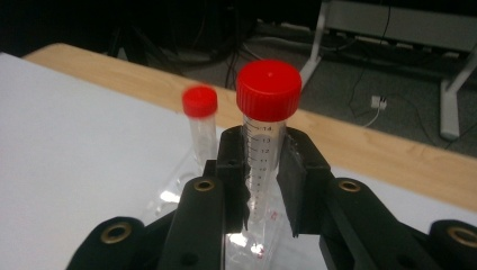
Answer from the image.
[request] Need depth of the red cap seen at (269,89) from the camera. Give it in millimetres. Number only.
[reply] 62
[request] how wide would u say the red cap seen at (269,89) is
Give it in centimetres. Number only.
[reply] 1.7
